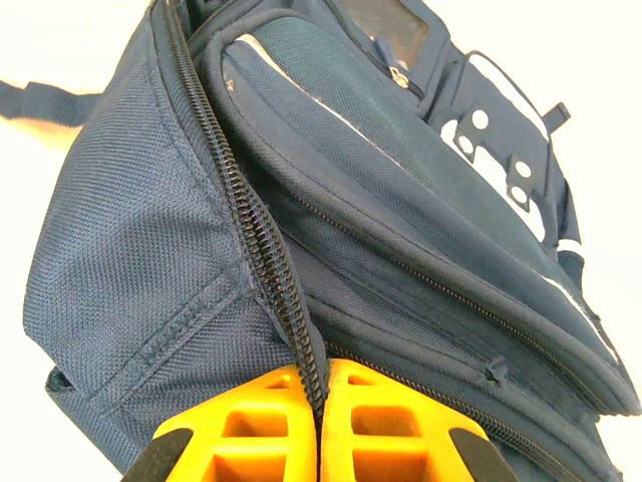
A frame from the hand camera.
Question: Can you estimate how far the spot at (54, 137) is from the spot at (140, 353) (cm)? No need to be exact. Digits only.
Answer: 26

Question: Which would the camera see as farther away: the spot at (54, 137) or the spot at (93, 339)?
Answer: spot at (54, 137)

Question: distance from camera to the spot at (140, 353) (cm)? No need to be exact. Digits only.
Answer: 9

